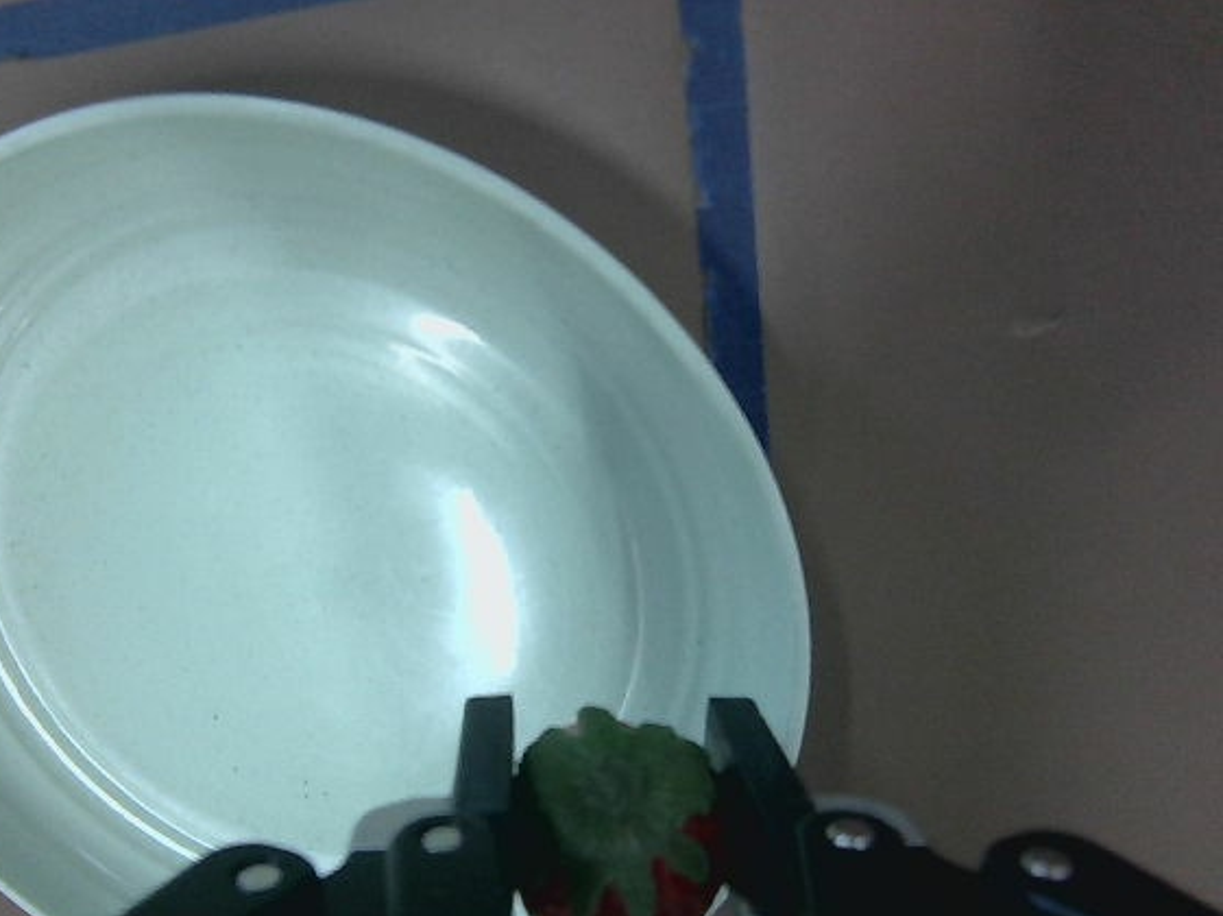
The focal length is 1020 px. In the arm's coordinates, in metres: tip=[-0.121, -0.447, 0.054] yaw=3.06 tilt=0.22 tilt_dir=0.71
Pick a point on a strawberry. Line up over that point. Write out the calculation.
Strawberry: pixel (618, 858)
Spot straight below the gripper: (616, 762)
Gap right in the image: about 0.004 m
Gap up in the image: about 0.004 m
Image right, in the arm's axes = (cos(yaw), sin(yaw)) = (cos(3.06), sin(3.06)) = (-0.997, 0.082)
Image up, in the arm's axes = (-sin(yaw), cos(yaw)) = (-0.082, -0.997)
Move = gap right * image right + gap up * image up = 0.004 * (-0.997, 0.082) + 0.004 * (-0.082, -0.997) = (-0.004, -0.004) m
Goal = tip + move = (-0.121, -0.447) + (-0.004, -0.004) = (-0.125, -0.451) m
Distance to move = sqrt((-0.004)^2 + (-0.004)^2) = 0.006 m
Lined up already (within 0.02 m)? 0.006 < 0.02, so yes
